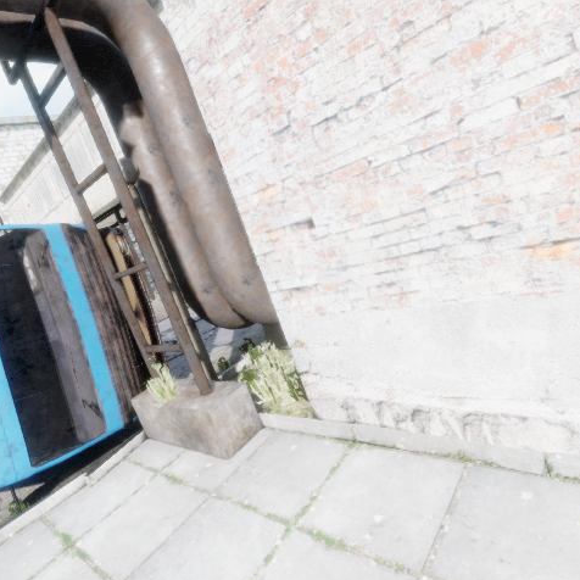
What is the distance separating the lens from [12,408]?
407 cm

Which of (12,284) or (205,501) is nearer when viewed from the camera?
(205,501)

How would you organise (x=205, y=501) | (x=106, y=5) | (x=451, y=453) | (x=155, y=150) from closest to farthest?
(x=451, y=453) < (x=205, y=501) < (x=106, y=5) < (x=155, y=150)

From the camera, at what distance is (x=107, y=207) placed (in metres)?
13.5

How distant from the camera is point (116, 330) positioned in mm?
5352

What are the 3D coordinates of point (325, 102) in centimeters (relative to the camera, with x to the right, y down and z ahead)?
(25, -136, 287)

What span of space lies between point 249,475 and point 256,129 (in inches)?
125

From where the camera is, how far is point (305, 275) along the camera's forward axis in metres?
3.58

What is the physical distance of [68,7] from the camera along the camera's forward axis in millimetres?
3752

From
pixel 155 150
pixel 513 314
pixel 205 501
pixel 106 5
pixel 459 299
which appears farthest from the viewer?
pixel 155 150

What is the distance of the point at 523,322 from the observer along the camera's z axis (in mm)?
2637

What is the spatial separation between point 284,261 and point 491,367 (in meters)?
1.87

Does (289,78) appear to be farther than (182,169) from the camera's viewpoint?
No

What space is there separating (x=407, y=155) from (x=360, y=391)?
2121mm

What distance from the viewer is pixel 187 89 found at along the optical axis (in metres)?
4.45

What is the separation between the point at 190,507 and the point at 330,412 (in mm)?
1601

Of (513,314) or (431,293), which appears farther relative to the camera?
(431,293)

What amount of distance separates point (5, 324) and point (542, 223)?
6.28 metres

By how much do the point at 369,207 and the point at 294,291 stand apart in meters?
1.14

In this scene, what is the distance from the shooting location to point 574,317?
2.46 meters

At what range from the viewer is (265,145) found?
3.32 metres

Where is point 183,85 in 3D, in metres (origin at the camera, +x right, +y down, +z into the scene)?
(-1.23, -2.34, 4.42)

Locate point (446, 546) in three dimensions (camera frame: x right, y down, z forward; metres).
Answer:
(0.94, 1.56, 2.43)
